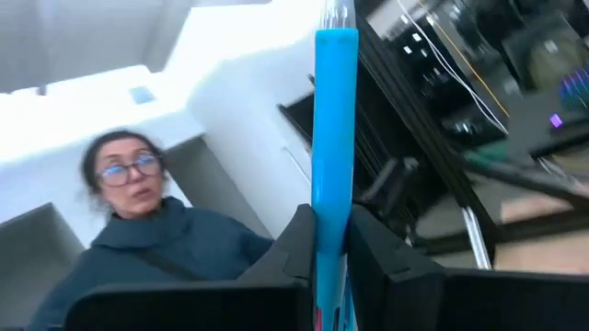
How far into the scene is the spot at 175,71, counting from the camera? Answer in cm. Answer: About 414.3 cm from the camera.
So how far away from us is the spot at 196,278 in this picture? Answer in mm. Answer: About 646 mm from the camera.
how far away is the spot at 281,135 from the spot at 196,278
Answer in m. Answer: About 3.005 m.
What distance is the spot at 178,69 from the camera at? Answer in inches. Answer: 161.7 in, roughly.
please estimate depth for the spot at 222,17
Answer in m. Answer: 3.641 m, roughly.
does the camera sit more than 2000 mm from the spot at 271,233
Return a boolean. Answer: true
